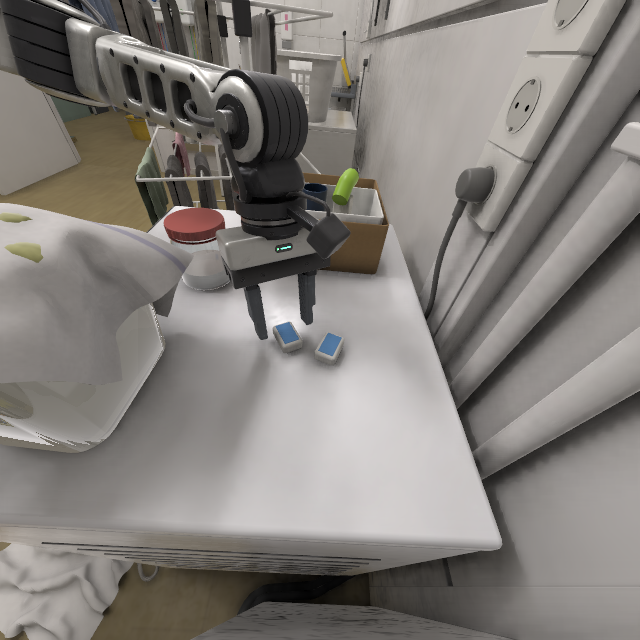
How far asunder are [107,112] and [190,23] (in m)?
4.46

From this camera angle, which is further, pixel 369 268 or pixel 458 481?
pixel 369 268

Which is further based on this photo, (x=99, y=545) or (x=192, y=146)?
(x=192, y=146)

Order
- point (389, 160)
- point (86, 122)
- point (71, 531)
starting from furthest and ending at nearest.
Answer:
point (86, 122) > point (389, 160) > point (71, 531)

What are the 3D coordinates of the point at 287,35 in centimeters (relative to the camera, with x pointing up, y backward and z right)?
(240.2, -226.3, -27.4)

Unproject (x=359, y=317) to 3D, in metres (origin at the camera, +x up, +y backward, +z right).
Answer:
(0.004, -0.407, 0.060)

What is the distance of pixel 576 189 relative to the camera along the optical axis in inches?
9.67

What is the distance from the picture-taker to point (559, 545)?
23.6 cm

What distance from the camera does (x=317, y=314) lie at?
405 millimetres

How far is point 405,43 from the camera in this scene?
2.833ft

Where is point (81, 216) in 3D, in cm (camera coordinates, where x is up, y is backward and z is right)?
(87.3, -226.1, -201.2)

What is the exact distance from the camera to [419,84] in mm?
699

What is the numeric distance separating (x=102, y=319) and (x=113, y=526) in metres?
0.17

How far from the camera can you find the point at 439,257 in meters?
0.37

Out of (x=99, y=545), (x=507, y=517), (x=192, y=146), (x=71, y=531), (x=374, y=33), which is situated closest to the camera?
(x=71, y=531)

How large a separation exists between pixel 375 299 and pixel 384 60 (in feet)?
4.45

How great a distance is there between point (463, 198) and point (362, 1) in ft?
10.14

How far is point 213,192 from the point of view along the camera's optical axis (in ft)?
2.79

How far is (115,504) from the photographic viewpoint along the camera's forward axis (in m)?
0.23

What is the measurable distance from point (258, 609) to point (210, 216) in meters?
0.68

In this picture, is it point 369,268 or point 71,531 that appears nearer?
point 71,531

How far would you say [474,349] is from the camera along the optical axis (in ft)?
1.25

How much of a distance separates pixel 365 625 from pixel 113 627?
849mm
